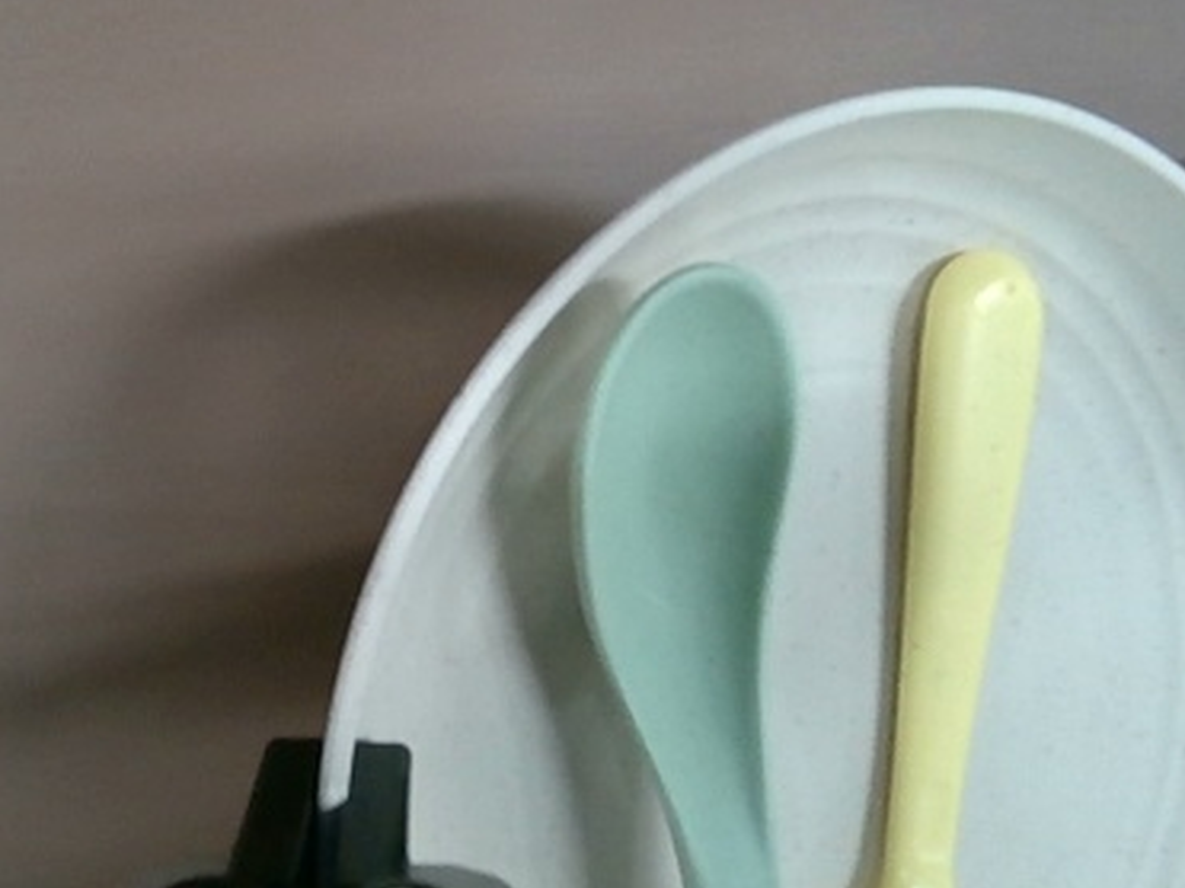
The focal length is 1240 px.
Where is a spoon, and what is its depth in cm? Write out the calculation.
Pixel: (691, 413)
Endpoints: (678, 859), (687, 268)
Apparent size = √((687 - 678)² + (859 - 268)²) = 591 px
Real size ≈ 8.3 cm
Distance = focal length × real size / apparent size = 1240 × 8.3 / 591 = 17.4 cm
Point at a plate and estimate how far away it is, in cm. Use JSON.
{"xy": [1164, 761], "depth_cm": 20.9}
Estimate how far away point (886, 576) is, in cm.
19.5
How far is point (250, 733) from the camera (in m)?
0.234
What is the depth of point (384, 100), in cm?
23.6
